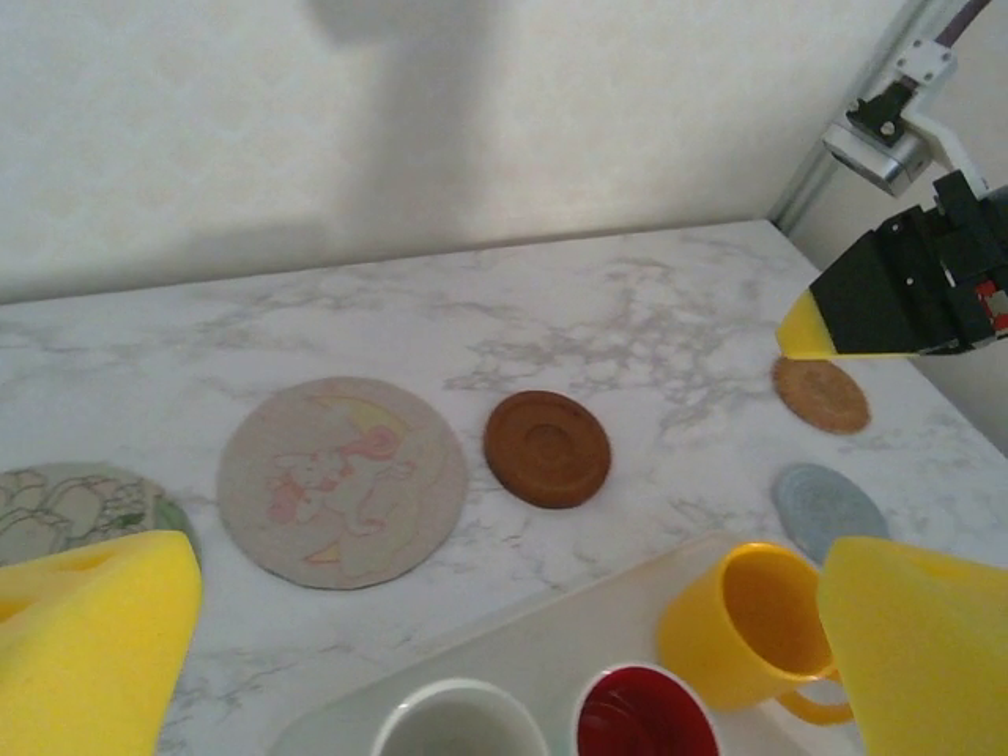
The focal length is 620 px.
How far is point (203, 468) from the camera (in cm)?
43.9
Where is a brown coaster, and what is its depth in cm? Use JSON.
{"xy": [547, 449], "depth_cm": 51.2}
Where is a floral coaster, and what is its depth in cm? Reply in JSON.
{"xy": [71, 504], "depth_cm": 40.1}
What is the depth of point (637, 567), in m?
0.454
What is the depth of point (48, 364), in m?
0.463
